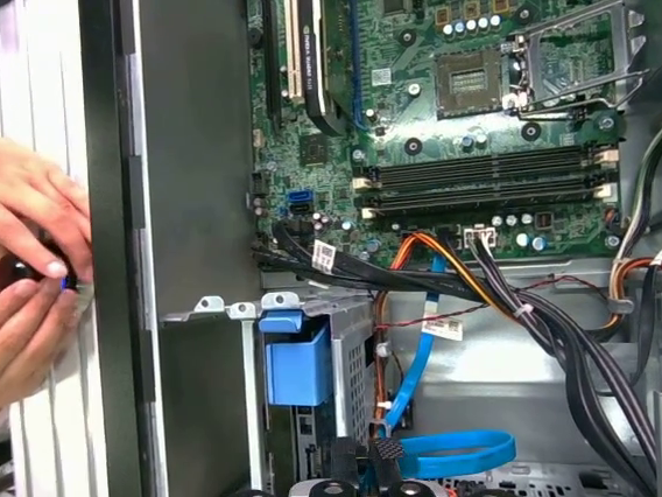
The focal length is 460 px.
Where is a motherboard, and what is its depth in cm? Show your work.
Position in the image: (408, 114)
Endpoints: (253, 130), (624, 130)
Span in pixels = 624 - 253 = 371 px
True span ~ 24.9 cm
Depth = focal length * true span / span in pixels = 460 * 24.9 / 371 = 30.9 cm
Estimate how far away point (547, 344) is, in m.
0.24
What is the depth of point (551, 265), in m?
0.30
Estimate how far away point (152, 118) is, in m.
0.21
